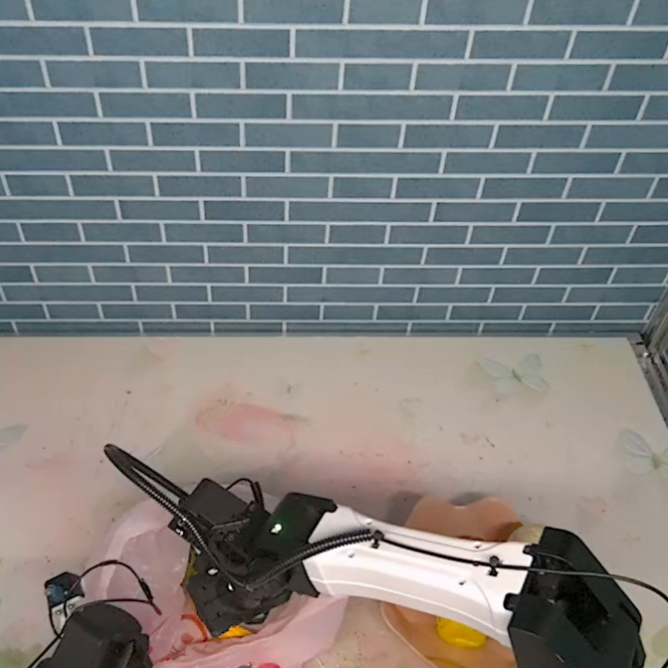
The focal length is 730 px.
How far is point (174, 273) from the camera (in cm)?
117.5
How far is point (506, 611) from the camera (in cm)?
50.7
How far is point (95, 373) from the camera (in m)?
1.195
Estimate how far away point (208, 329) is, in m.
1.271
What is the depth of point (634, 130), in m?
0.984
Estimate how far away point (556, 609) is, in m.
0.565
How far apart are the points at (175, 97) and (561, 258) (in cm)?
63.6
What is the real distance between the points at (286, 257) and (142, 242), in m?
0.222
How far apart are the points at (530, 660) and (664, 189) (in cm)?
83.9
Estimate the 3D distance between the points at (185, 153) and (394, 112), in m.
0.287
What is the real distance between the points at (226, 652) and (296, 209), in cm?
63.0
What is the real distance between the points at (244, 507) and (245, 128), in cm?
55.1
